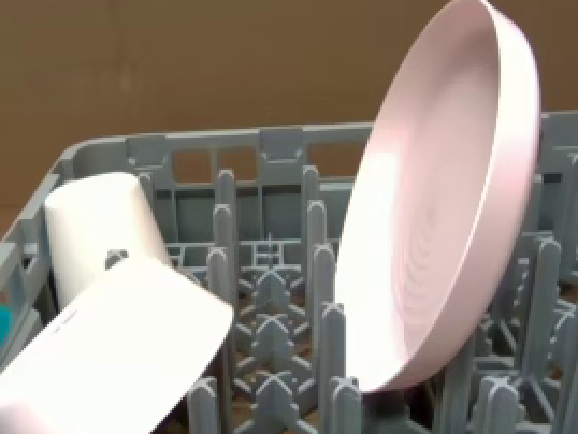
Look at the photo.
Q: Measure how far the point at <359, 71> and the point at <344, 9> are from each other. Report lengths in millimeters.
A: The direct distance between the point at <359, 71> and the point at <344, 9> works out to 52 mm.
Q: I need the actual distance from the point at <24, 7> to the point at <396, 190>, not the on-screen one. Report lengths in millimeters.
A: The segment joining the point at <24, 7> and the point at <396, 190> has a length of 356 mm.
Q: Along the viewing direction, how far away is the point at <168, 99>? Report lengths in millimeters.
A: In camera coordinates, the point at <168, 99> has a depth of 596 mm.
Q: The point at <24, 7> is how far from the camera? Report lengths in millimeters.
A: The point at <24, 7> lies at roughly 557 mm from the camera.
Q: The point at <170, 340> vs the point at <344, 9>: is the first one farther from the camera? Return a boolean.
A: False
